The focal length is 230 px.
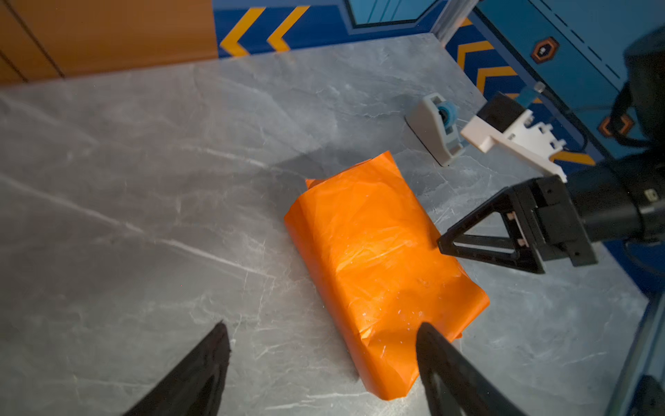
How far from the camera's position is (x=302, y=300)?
0.271 meters

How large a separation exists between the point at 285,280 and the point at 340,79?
13.80 inches

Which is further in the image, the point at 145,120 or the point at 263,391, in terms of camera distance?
the point at 145,120

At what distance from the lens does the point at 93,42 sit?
0.295 m

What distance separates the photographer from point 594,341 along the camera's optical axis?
0.373 m

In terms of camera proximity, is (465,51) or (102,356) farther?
(465,51)

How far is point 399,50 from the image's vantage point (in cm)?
52.9

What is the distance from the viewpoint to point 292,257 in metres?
0.286

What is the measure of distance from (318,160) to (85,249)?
277mm

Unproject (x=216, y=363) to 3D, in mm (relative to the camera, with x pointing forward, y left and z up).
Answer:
(76, 35, -49)

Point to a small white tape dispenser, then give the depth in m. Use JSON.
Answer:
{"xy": [437, 126], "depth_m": 0.402}

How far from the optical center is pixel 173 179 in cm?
28.1

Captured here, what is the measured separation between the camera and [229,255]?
10.52 inches

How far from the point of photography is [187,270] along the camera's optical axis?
25.0 cm

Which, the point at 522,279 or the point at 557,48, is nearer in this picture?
the point at 522,279

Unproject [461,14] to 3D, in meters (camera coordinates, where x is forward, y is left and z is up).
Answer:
(0.591, -0.346, 0.450)

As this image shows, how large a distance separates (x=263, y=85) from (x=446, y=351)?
1.309 ft

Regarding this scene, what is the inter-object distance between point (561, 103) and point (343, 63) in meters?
0.485
